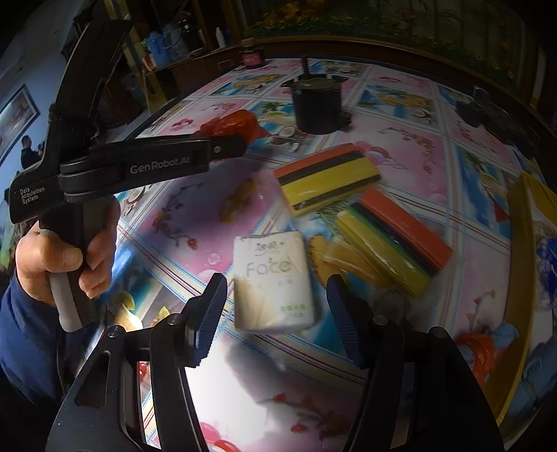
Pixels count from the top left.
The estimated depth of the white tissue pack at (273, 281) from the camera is 11 cm.
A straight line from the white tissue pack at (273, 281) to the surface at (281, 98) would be 30 cm long.
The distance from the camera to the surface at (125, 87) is 226 cm.
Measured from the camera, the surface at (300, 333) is 12 cm away.
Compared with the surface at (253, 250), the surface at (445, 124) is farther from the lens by 9 cm.
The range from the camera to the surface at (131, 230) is 20 cm.
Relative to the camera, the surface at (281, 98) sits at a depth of 30 cm.
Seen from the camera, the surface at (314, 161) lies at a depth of 18 cm.
